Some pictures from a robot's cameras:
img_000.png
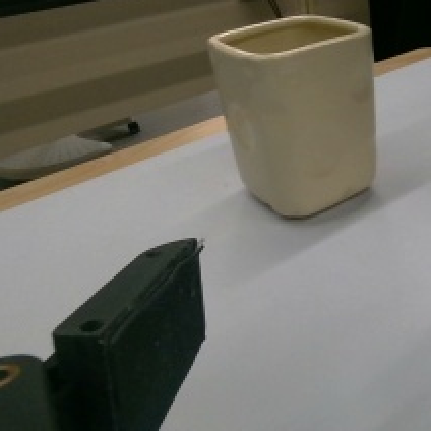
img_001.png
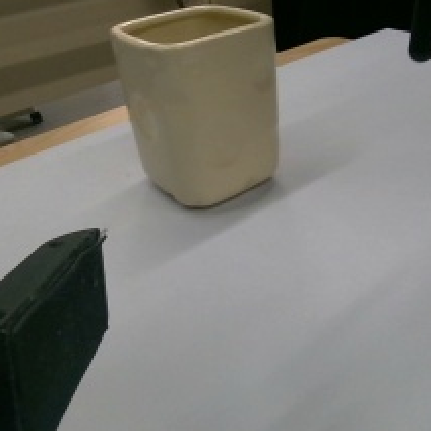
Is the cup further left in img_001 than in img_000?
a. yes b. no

a.

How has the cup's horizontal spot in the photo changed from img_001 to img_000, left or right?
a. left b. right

b.

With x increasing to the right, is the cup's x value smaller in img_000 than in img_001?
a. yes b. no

b.

